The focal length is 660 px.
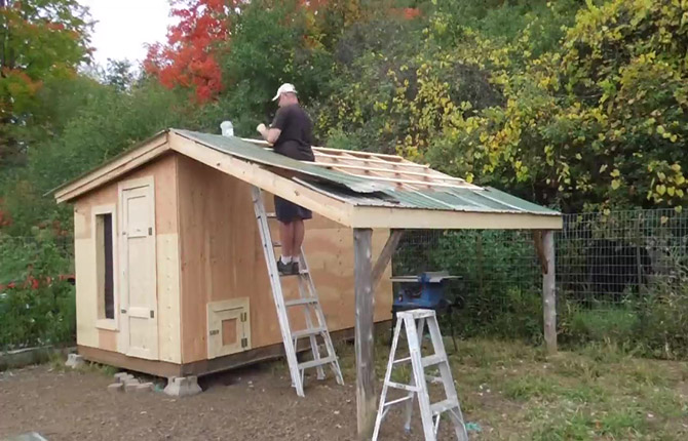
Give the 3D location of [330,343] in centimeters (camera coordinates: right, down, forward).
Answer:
(-15, 128, 686)

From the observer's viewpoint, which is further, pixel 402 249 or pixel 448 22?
pixel 448 22

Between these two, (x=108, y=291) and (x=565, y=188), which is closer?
(x=108, y=291)

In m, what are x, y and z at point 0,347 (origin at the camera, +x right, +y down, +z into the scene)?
(-4.47, 1.65, 8.52)

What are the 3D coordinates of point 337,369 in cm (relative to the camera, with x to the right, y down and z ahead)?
(-7, 156, 684)

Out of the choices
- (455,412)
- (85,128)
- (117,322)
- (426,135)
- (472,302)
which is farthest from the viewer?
(85,128)

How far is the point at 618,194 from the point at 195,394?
21.4 ft

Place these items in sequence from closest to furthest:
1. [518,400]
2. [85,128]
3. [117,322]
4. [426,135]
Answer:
[518,400]
[117,322]
[426,135]
[85,128]

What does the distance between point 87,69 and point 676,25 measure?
946 inches

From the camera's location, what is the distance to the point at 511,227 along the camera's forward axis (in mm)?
7129

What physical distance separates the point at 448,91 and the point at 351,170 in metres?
6.24

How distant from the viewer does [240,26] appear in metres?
16.9

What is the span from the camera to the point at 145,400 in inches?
257

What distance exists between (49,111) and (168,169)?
14.8m

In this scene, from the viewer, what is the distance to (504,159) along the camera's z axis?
33.4ft

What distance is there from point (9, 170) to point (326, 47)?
938 centimetres

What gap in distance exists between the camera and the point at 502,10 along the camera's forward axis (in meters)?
16.0

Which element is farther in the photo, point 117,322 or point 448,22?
point 448,22

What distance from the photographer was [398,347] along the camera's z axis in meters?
8.71

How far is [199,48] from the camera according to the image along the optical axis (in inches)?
744

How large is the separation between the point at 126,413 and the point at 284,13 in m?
12.8

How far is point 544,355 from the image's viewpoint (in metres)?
7.95

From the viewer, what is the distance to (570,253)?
898 cm
